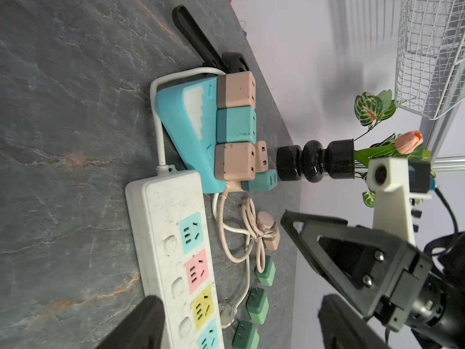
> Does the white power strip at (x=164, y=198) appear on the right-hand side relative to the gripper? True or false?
false
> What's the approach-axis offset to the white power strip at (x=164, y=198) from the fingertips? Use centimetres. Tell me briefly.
Looks like 11.4 centimetres.
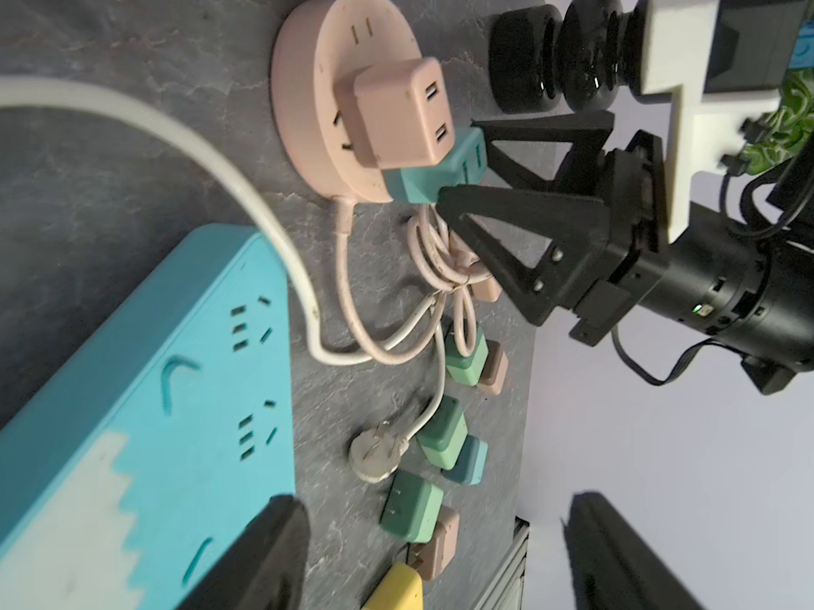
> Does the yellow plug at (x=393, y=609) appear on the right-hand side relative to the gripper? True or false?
false
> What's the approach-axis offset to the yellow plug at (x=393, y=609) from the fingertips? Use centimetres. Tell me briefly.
Looks like 10.9 centimetres.
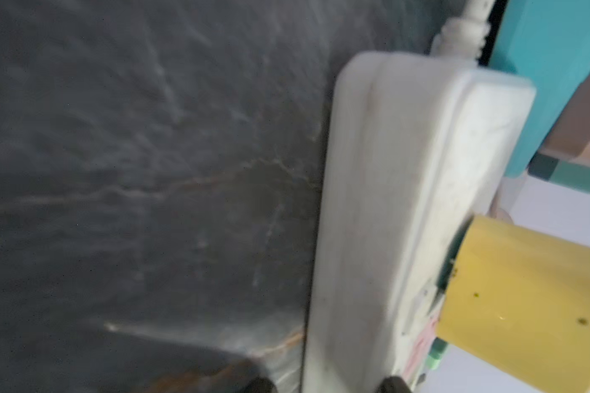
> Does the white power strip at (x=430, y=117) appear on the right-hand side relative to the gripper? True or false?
true
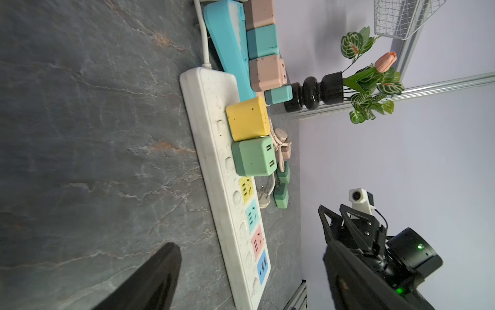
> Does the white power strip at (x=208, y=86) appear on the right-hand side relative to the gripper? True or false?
false
